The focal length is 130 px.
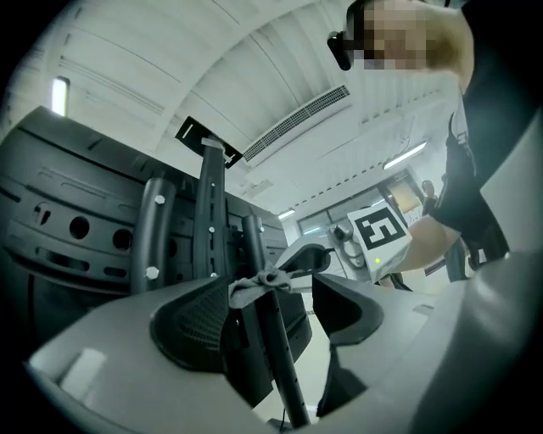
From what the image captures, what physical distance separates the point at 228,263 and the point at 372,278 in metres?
0.248

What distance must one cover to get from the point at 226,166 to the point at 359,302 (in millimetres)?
616

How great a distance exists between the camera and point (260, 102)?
1.134 metres

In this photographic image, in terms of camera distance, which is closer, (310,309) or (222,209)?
(222,209)

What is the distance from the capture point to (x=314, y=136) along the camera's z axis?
1.334 m

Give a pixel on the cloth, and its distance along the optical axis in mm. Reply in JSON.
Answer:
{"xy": [254, 286], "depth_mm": 145}

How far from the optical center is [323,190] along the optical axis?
3299mm

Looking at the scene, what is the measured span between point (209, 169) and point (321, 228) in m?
3.763

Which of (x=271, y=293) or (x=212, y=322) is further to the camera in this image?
(x=271, y=293)

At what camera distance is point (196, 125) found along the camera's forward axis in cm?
35.3

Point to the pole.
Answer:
[277, 357]

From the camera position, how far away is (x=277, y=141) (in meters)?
1.333

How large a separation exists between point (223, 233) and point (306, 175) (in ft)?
8.430

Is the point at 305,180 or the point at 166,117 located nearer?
the point at 166,117

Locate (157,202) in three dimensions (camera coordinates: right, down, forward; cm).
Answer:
(-14.7, -1.6, 13.6)

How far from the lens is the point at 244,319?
261mm

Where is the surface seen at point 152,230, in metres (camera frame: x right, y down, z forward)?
(-0.143, 0.019, 0.123)

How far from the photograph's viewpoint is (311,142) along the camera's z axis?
56.21 inches

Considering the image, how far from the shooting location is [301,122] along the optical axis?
115.7 cm
